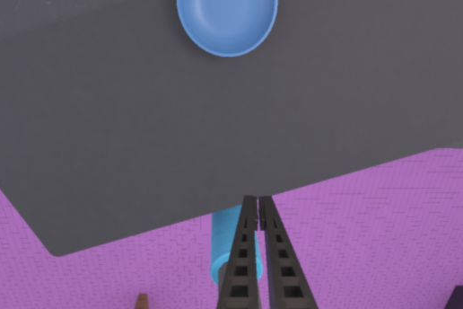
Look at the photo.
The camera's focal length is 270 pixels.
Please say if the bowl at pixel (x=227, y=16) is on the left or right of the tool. left
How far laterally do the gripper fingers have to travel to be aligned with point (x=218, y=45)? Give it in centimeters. left 3.6
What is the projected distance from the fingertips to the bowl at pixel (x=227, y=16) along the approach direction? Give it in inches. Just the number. 9.5
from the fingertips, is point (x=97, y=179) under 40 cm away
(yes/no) yes
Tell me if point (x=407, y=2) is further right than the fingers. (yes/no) yes
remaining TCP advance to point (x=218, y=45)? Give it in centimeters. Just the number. 22.6
